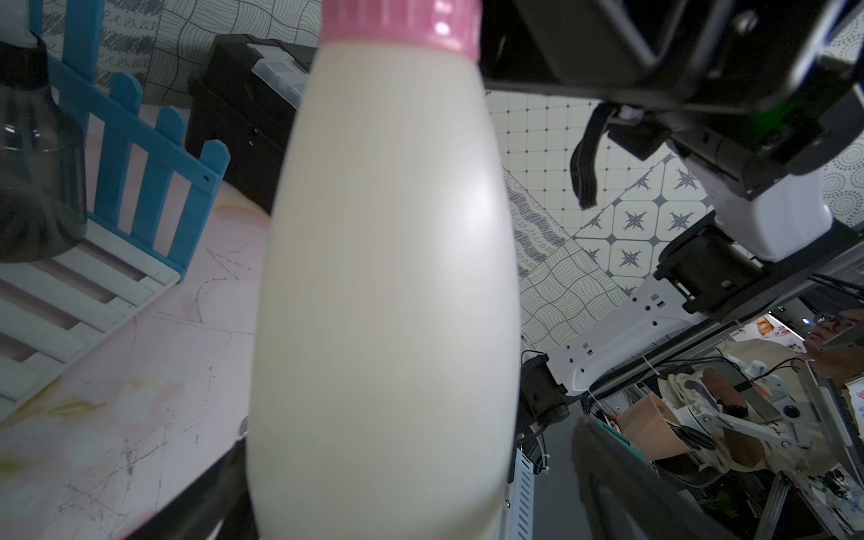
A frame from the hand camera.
Are the gripper fingertips closer than 200 mm to the bottle at x=415, y=165?
(a) No
(b) Yes
(b)
